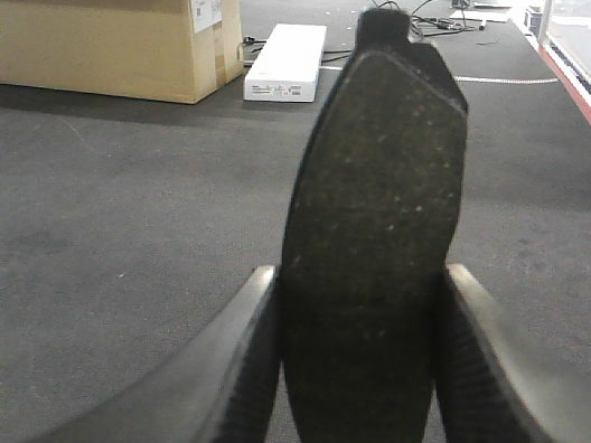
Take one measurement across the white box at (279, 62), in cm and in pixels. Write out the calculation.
Actual size ≈ 14.0 cm
Opposite edges: (255, 61), (319, 64)
Size in pixels = √((319 − 255)² + (64 − 61)²) = 64 px
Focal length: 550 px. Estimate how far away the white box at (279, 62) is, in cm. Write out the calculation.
Distance from the camera = focal length × actual size / size in pixels = 550 × 14.0 / 64 = 120.3 cm
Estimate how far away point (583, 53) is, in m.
1.336
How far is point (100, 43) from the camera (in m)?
1.055
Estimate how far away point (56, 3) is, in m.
1.036
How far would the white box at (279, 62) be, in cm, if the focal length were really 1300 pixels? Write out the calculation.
Distance from the camera = focal length × actual size / size in pixels = 1300 × 14.0 / 64 = 284.4 cm
